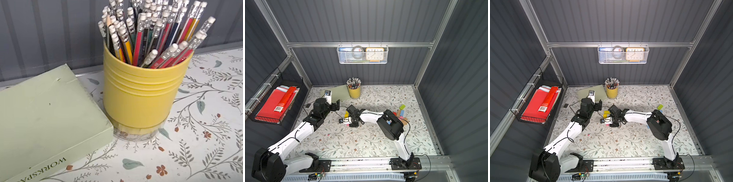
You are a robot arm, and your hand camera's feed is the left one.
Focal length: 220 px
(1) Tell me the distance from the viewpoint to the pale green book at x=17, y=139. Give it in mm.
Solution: about 320 mm
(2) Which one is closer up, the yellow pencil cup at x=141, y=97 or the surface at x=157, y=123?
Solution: the yellow pencil cup at x=141, y=97
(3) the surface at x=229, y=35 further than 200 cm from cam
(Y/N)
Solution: N
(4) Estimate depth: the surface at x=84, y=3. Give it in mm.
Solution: about 447 mm
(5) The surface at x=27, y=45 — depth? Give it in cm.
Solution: about 45.9 cm
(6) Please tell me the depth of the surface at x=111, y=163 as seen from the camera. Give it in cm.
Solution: about 36.0 cm
